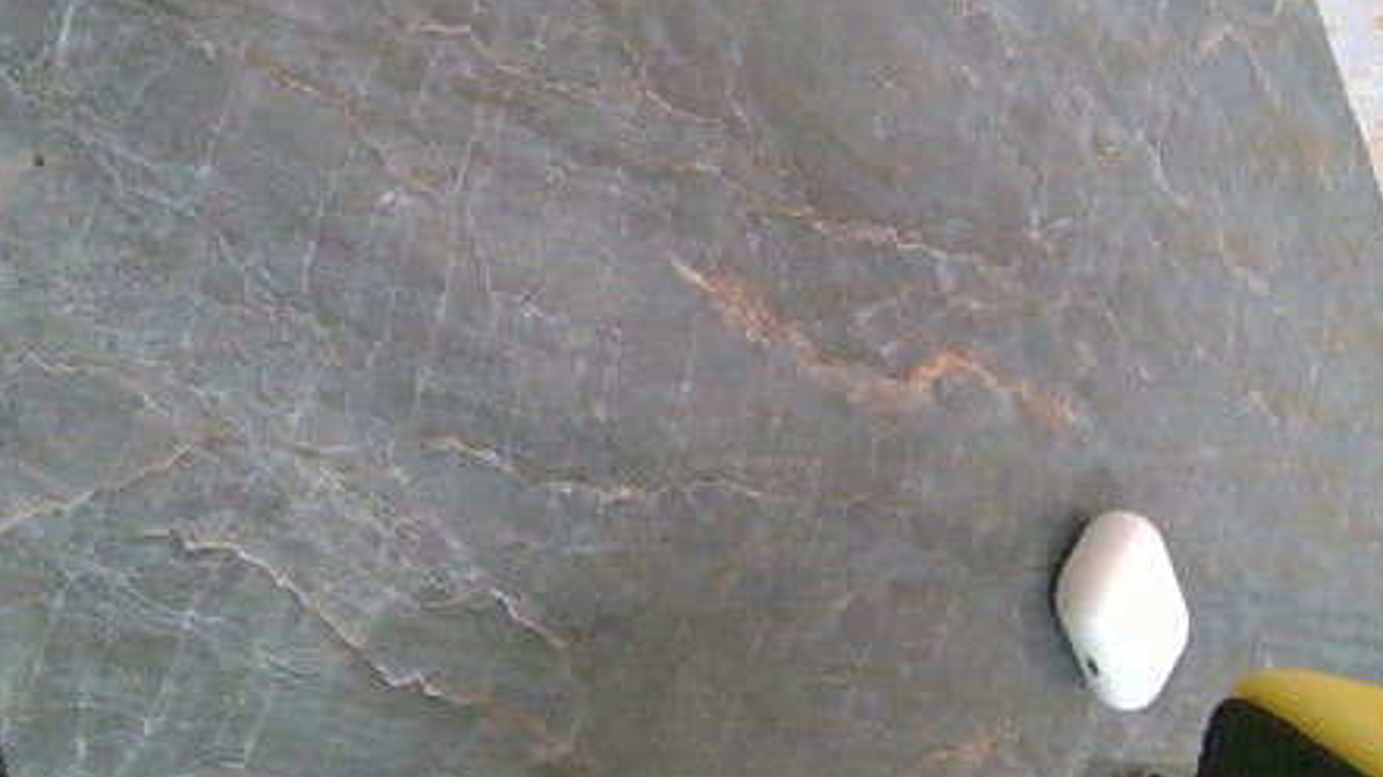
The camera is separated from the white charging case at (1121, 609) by 36.5 centimetres.
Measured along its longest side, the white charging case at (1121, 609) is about 5.9 centimetres.
